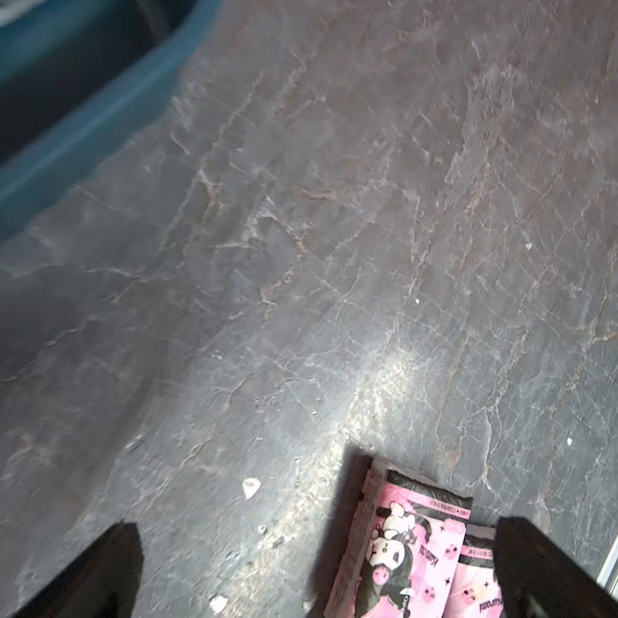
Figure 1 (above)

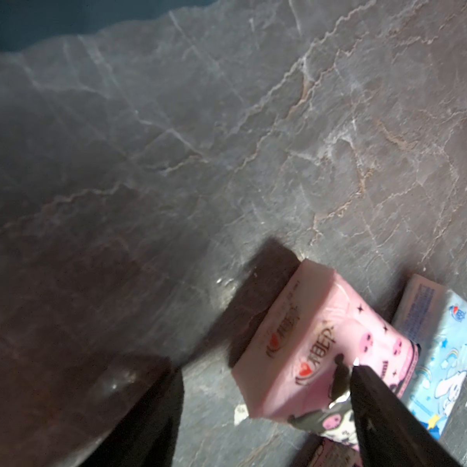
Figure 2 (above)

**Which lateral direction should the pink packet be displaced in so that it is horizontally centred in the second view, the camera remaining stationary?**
left

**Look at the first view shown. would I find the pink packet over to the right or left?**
right

